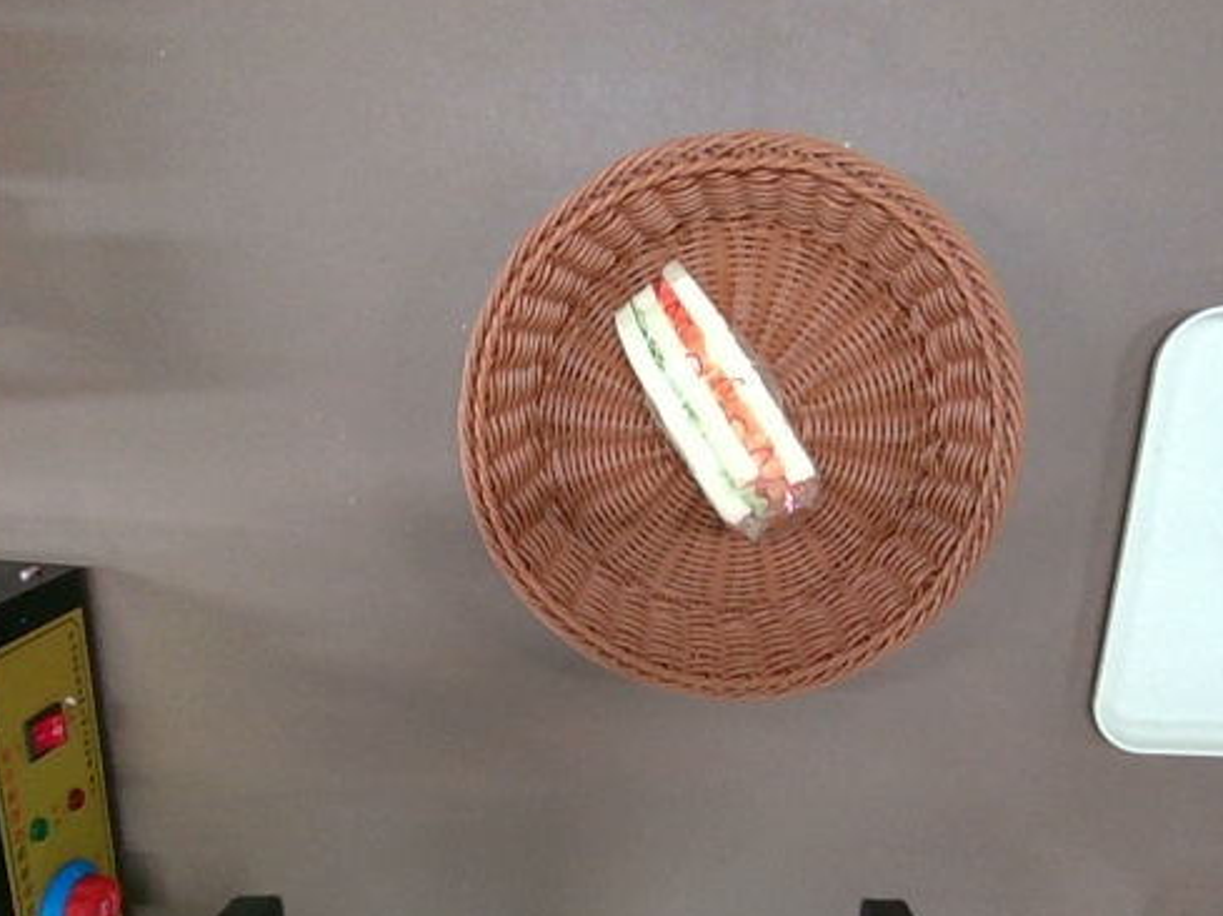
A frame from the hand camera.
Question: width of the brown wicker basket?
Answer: ~28.8 centimetres

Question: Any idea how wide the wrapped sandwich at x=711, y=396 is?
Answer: ~5.2 centimetres

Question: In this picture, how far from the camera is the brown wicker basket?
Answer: ~52.6 centimetres

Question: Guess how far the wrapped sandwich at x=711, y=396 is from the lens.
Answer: ~46.5 centimetres

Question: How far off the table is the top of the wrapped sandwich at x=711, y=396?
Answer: ~13.1 centimetres

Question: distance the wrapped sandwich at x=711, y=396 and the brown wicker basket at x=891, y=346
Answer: ~12.5 centimetres

